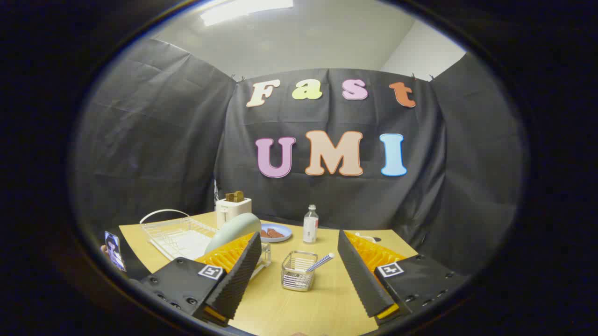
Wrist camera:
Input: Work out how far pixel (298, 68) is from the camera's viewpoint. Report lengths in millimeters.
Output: 1217
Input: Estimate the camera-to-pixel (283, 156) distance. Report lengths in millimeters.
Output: 1042
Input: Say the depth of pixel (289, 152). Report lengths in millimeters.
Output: 1034
